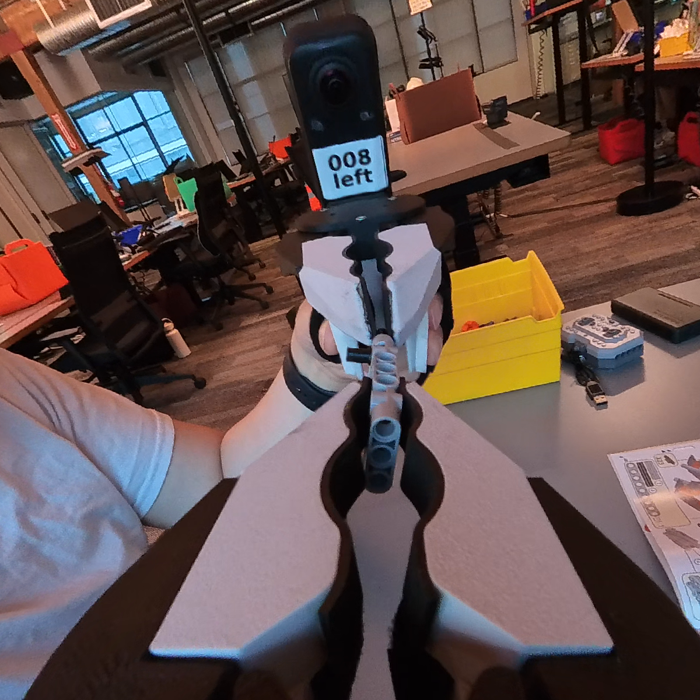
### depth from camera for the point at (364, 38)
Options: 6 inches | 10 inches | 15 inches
10 inches

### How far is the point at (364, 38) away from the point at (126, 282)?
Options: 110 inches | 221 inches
110 inches

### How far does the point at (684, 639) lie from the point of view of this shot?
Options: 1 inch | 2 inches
2 inches

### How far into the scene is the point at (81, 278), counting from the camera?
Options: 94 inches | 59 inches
94 inches

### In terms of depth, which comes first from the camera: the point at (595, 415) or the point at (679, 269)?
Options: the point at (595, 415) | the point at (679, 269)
the point at (595, 415)

